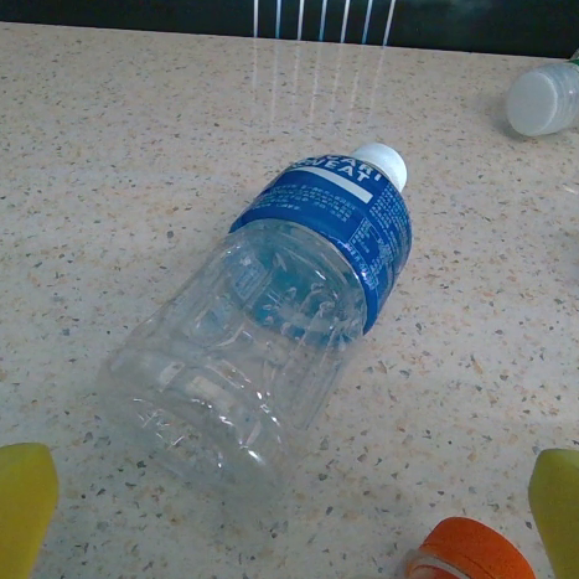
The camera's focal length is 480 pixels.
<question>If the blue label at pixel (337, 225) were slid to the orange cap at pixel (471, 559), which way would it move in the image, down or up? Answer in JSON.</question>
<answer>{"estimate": "down"}</answer>
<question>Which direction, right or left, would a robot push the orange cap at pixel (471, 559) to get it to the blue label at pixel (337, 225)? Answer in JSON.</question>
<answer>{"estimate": "left"}</answer>
